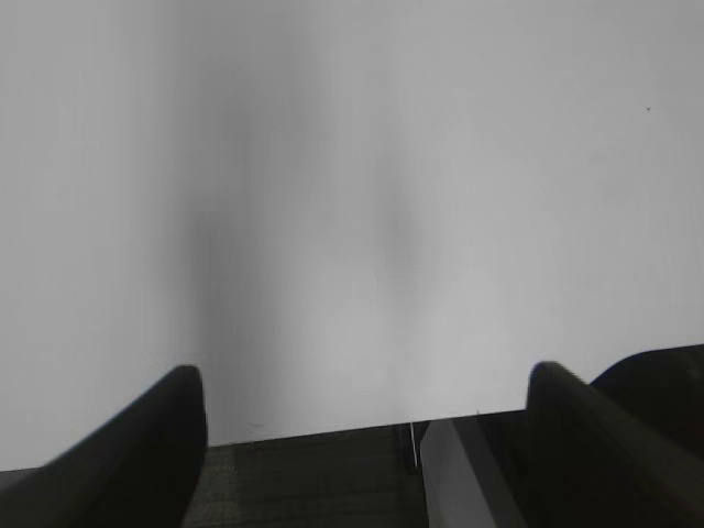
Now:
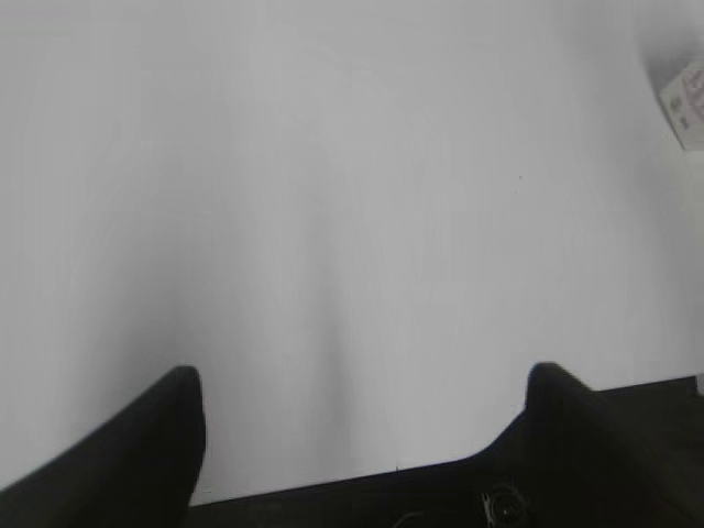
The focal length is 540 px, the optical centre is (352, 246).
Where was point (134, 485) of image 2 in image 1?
on the gripper
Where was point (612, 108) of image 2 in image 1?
out of view
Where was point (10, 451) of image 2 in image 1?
hidden
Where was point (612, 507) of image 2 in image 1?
on the gripper
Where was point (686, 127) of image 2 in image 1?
out of view
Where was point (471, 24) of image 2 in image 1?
out of view
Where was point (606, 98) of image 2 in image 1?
out of view
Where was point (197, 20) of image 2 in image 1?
out of view
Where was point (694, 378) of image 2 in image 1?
out of view
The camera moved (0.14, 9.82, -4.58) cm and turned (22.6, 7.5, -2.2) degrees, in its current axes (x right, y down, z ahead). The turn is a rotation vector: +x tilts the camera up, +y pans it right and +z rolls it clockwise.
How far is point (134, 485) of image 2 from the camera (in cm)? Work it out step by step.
Same point in image 1: it moves with the camera, so can't triangulate
Depth by eye ≈ 8.7 cm
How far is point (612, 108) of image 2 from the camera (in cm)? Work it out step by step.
Same point in image 1: out of view, so can't triangulate
Depth by eye ≈ 32.4 cm
